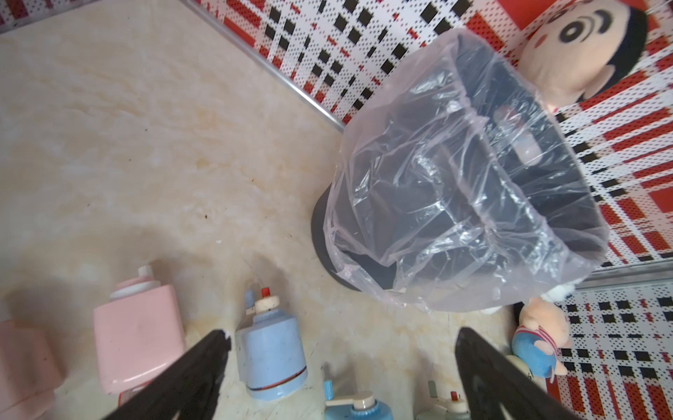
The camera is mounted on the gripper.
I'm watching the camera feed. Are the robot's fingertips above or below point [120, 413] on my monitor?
The robot's fingertips appear above point [120, 413] in the camera image.
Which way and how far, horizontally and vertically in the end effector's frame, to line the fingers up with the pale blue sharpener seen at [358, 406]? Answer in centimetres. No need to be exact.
In the tool frame, pointing the fingers straight at the pale blue sharpener seen at [358, 406] calls for a shift of 2 centimetres to the right and 22 centimetres down.
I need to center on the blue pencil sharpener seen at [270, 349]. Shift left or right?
Left, as far as I can tell.
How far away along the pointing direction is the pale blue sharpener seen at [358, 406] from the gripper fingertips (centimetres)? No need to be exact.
About 8 centimetres along the axis.
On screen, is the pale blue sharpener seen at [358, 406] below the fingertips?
Yes.
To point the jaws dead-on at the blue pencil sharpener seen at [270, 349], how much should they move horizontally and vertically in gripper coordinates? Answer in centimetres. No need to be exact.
It's 7 centimetres to the left and 13 centimetres down in the gripper's frame.
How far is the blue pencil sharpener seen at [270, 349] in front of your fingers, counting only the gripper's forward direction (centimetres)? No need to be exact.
Something like 8 centimetres.
